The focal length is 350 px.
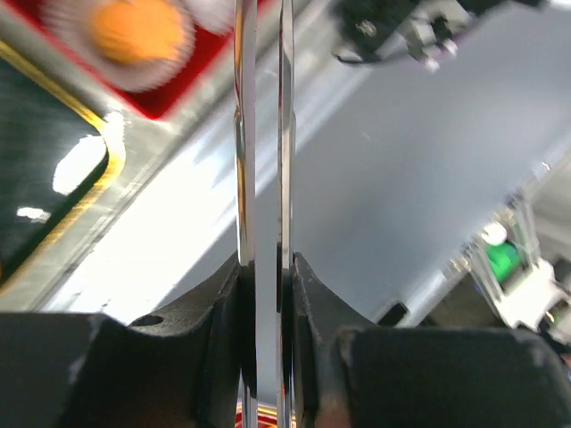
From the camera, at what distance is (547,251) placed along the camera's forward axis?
1.054 m

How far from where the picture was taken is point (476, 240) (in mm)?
640

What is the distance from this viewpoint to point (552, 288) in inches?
31.08

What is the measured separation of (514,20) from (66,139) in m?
0.511

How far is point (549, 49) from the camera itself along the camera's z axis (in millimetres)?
482

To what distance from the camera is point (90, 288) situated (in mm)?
330

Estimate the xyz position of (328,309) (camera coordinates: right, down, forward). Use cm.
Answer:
(1.1, 2.2, 8.3)

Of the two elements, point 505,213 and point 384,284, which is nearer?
point 384,284

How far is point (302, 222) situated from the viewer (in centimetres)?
41.4

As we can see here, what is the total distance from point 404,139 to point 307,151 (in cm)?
13.9

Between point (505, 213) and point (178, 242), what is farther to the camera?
point (505, 213)

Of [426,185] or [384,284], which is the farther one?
[384,284]

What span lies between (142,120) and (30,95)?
2.94 inches

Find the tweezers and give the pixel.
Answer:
[244, 135]

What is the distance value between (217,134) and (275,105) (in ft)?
0.204

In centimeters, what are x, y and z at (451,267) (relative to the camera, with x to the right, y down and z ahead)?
(31.4, 9.7, 65.1)

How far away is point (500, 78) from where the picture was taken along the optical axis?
0.463m

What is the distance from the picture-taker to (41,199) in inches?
10.74
